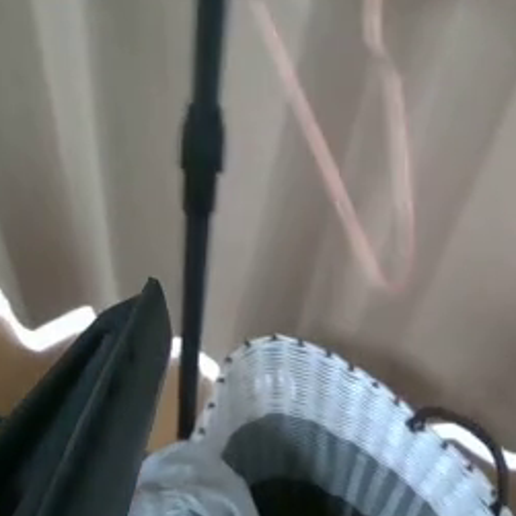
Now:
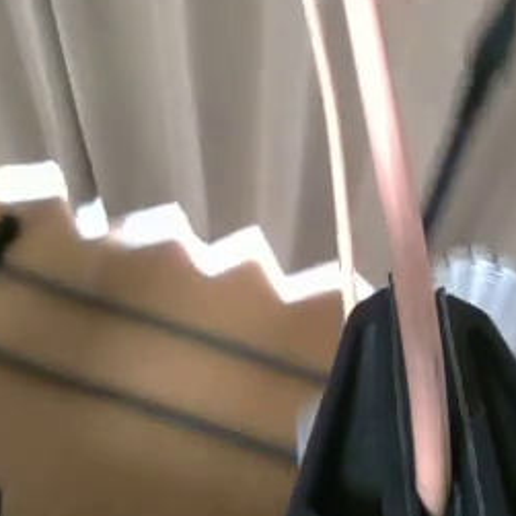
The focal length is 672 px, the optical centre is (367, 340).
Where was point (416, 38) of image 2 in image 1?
hidden
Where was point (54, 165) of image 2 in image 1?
out of view
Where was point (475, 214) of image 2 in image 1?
[305, 285]
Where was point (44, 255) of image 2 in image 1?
out of view
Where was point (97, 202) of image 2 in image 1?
out of view
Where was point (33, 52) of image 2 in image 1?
out of view
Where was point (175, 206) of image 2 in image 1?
out of view
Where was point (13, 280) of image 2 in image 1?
out of view
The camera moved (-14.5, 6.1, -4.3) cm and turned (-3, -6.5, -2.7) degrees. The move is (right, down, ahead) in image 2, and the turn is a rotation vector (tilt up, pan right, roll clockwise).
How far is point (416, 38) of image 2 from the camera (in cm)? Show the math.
In image 1: hidden, so can't triangulate
Depth ≈ 82.8 cm
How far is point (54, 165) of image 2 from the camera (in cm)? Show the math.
In image 1: out of view, so can't triangulate
Depth ≈ 119.4 cm
